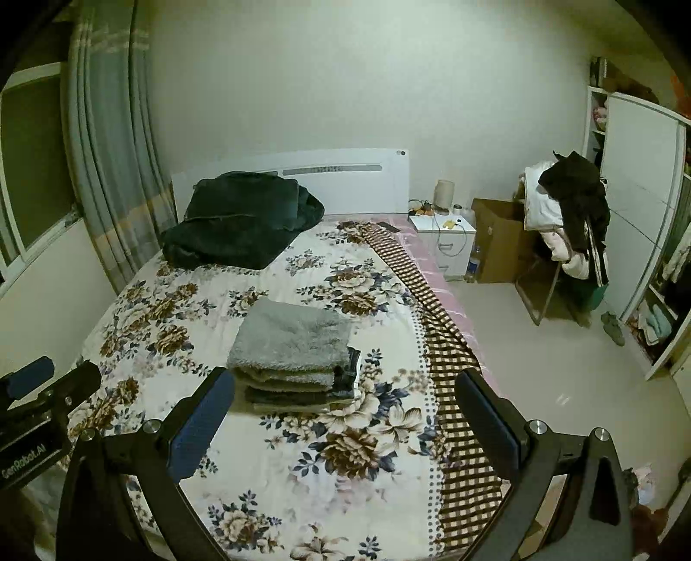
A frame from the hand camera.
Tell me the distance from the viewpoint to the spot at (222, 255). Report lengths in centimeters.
Around 131.8 cm.
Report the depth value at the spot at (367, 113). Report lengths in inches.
62.4 in from the camera.
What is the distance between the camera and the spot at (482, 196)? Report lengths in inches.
Maybe 78.1 in.
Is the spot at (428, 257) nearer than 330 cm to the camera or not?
yes
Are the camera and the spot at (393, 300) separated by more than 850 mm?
yes
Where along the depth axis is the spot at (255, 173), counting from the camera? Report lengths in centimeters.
The depth is 169.2 cm.
